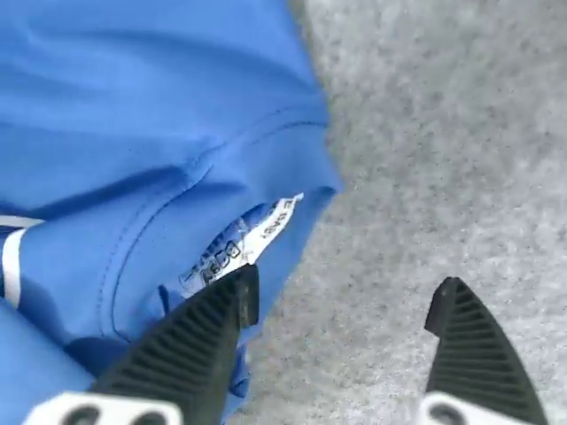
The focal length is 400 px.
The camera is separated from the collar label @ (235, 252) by 13.2 cm.
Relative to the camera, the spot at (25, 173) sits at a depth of 12.8 cm.
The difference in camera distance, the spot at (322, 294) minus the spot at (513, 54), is 3.3 cm.
